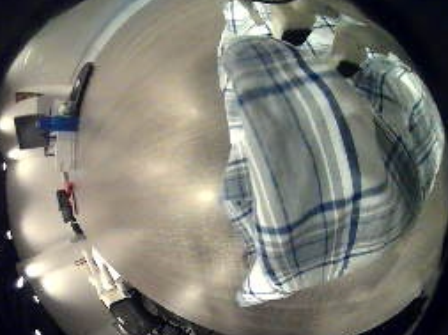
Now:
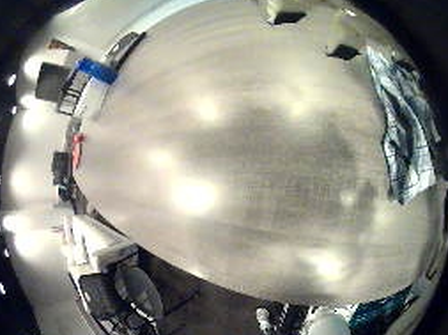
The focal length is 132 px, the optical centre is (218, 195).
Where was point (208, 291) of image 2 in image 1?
hidden
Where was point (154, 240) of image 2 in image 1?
[145, 289]
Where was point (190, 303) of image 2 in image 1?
hidden
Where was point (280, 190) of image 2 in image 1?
[222, 267]
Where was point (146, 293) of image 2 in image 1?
hidden
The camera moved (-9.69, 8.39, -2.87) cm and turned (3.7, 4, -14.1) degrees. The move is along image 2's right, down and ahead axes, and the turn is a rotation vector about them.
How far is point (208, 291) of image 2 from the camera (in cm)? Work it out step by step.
Same point in image 1: hidden, so can't triangulate
Depth by eye ≈ 102.5 cm
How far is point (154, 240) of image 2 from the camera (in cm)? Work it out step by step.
Same point in image 1: (145, 289)
Lens distortion: too large to triangulate
Depth by eye ≈ 22.4 cm
